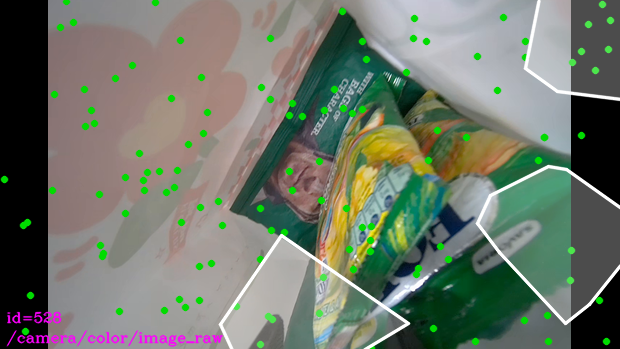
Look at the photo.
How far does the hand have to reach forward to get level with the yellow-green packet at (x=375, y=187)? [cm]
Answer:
1.6 centimetres
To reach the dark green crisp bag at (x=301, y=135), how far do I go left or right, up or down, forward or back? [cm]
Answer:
2.6 centimetres left, then 3.3 centimetres up, then 13.6 centimetres forward
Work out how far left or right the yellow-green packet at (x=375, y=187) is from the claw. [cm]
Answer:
1.6 centimetres right
